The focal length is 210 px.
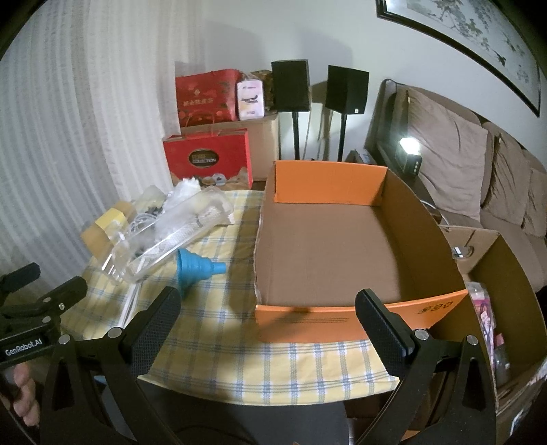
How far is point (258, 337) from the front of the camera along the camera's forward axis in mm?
225

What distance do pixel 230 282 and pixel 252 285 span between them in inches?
1.27

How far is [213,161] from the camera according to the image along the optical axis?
712 mm

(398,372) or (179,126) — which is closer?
(398,372)

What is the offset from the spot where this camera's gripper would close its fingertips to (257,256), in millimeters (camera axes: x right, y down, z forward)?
(-12, -6, 85)

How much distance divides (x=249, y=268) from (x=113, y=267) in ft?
0.775

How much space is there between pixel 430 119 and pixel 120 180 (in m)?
1.166

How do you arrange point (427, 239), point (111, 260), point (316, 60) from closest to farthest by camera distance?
point (427, 239)
point (111, 260)
point (316, 60)

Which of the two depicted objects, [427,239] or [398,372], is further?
[427,239]

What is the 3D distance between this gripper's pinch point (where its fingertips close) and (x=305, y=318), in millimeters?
62

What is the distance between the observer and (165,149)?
68.0 cm

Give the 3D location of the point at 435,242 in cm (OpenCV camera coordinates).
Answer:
(23.6, 2.2, 22.9)

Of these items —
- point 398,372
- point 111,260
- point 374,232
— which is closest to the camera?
point 398,372

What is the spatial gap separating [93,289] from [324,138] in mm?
1179

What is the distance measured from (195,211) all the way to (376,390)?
37.6cm

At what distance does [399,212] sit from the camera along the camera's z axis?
1.091 ft

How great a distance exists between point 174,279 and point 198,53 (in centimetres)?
103.3

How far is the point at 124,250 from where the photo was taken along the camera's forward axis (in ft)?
0.954

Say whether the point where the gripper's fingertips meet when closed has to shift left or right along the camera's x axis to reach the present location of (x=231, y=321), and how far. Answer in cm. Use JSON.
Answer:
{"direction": "left", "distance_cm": 4.8}

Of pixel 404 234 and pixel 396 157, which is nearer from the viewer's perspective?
pixel 404 234

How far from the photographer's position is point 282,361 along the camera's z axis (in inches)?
7.91

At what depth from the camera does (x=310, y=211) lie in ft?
1.337

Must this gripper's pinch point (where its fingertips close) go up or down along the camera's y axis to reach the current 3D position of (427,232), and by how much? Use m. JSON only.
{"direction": "up", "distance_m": 0.028}

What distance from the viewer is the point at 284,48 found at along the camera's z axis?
2.531 ft

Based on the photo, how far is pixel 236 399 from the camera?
16.7cm

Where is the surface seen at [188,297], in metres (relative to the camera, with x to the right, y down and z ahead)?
(-0.112, 0.099, 0.269)

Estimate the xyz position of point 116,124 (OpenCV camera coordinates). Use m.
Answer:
(-0.379, -0.256, 0.374)
